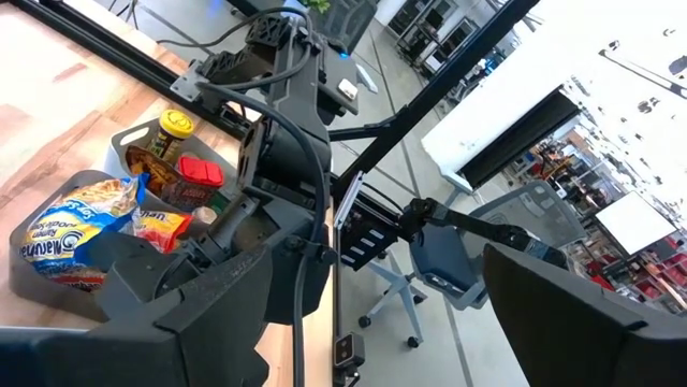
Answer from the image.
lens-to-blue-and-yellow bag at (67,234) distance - 32.5 cm
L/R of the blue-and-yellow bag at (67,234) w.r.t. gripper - Left
